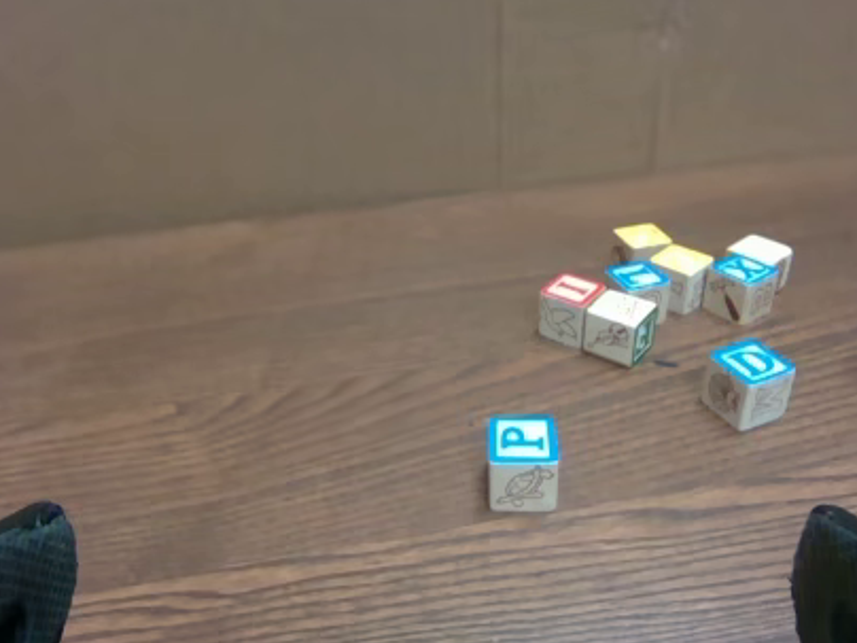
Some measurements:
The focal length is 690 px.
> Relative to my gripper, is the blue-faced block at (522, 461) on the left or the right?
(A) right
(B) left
A
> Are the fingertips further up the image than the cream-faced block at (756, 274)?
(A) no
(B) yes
A
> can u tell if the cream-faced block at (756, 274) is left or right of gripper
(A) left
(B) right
B
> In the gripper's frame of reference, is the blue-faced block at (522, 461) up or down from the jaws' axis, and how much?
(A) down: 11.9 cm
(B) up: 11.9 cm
A
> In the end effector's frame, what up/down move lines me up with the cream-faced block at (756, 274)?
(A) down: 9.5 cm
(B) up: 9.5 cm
A
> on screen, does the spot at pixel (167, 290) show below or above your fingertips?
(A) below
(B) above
B
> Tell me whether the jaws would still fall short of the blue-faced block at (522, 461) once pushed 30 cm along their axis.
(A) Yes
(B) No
B
